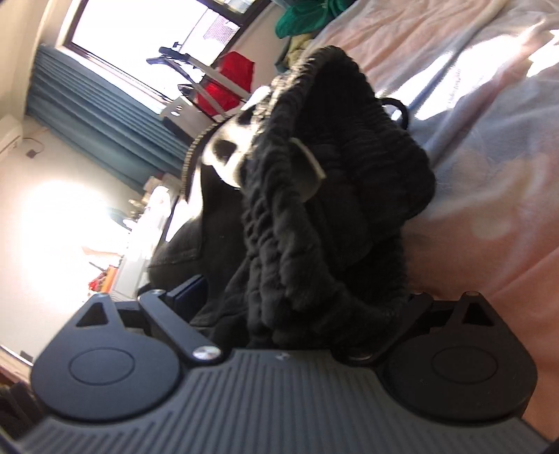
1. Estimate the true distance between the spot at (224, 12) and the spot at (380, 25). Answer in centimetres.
152.2
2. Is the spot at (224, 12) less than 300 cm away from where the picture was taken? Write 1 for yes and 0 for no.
1
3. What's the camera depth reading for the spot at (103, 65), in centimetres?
141.8
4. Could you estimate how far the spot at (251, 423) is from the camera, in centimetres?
3.6
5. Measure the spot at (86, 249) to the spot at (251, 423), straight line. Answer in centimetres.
186.9
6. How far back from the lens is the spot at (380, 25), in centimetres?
32.4
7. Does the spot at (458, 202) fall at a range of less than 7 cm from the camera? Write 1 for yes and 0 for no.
0
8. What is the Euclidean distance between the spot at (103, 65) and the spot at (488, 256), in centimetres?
236.8
